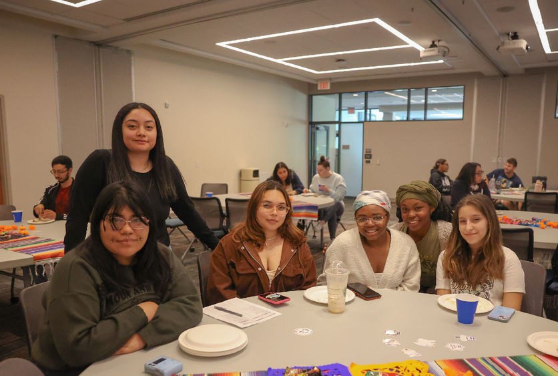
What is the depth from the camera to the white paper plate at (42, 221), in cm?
382.6
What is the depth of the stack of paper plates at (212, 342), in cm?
143.8
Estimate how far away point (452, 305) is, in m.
1.822
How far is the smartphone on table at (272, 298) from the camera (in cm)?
190.1
